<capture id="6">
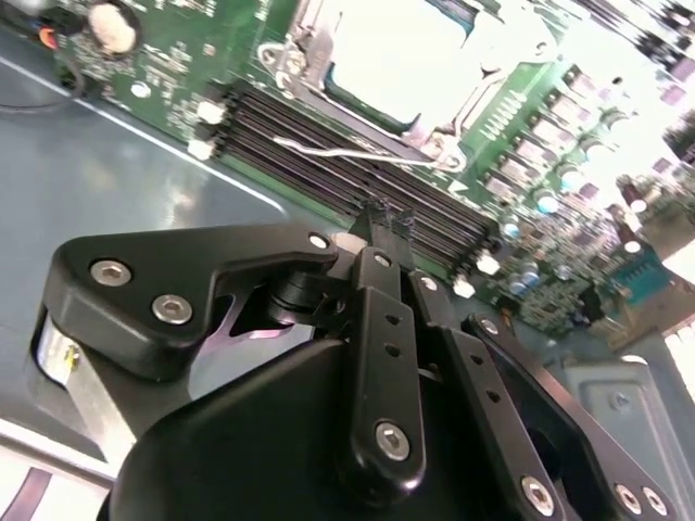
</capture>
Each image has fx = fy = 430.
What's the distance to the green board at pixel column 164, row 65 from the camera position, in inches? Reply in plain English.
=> The camera is 7.7in from the green board at pixel column 164, row 65.
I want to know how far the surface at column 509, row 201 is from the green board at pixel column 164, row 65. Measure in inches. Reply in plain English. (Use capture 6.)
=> ~6.8in
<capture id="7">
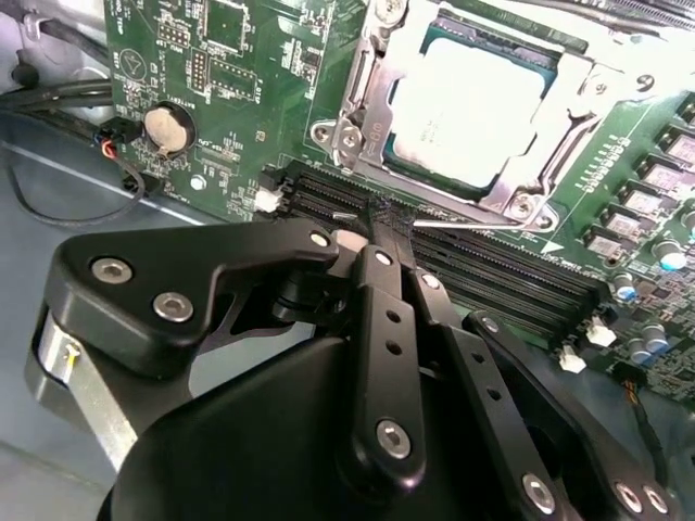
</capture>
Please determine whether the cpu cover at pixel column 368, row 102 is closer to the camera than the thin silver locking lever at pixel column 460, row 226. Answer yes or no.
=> yes
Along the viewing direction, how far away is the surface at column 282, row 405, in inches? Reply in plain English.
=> Depth: 2.7in.
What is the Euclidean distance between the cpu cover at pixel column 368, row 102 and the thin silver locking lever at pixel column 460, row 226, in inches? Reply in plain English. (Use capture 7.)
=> Estimated: 2.4in.
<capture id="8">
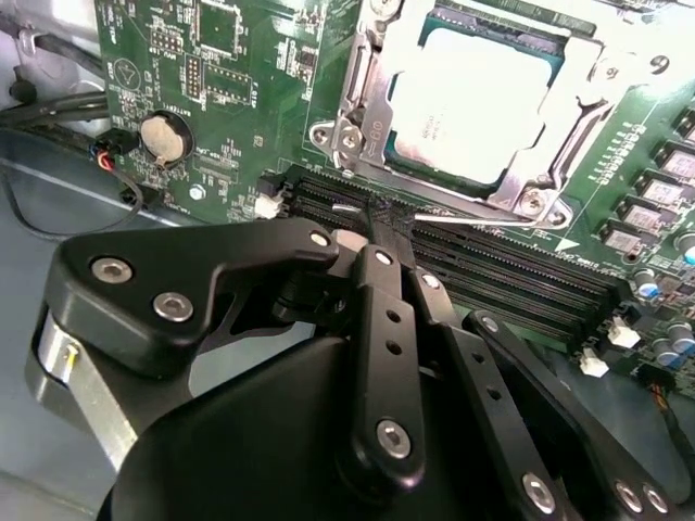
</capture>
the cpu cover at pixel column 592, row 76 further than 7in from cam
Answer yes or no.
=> no
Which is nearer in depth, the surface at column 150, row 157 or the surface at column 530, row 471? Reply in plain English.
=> It's the surface at column 530, row 471.
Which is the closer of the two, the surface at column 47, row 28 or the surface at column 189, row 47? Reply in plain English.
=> I'd say the surface at column 189, row 47.
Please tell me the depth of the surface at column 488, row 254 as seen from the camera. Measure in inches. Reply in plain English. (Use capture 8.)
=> That's 6.9in.
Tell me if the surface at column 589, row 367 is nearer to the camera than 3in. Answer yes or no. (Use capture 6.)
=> no
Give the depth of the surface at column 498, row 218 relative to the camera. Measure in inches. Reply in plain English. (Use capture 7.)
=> It's about 6.7in away.
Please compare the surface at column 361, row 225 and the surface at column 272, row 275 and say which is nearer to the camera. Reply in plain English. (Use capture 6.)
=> The surface at column 272, row 275, by the look of it.
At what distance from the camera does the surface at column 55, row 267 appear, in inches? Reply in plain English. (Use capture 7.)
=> Around 2.7in.
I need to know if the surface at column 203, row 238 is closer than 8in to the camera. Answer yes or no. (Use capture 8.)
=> yes
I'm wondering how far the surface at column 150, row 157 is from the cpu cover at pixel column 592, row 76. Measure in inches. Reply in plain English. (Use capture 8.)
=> Straight line: 6.9in.
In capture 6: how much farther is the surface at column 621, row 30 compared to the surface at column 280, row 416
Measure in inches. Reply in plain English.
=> Looks like 3.4in.
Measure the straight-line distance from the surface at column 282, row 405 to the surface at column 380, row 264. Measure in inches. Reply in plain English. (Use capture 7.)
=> Around 2.2in.
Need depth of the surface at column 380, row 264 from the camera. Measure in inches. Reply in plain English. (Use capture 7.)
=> Depth: 4.6in.
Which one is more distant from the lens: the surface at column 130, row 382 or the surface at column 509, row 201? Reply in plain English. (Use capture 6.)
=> The surface at column 509, row 201 is deeper.
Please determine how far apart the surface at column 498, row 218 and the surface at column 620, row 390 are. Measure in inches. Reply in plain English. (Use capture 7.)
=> About 4.3in.
